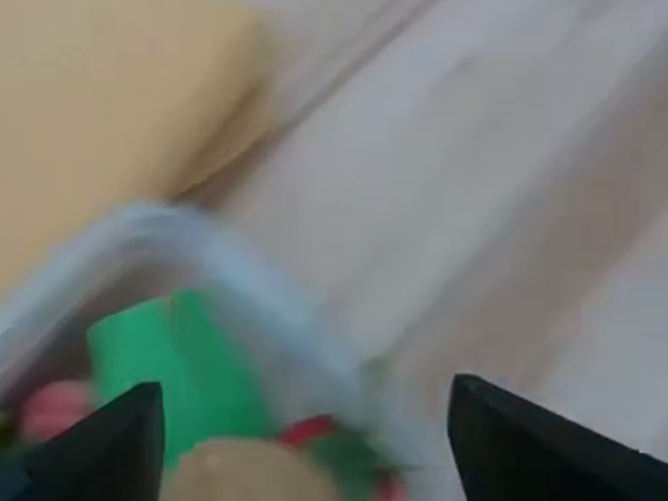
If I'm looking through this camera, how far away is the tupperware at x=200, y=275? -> 0.163 meters.
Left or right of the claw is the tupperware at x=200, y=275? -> Left.
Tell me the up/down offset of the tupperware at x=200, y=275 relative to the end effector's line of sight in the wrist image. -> Up by 0.005 meters.
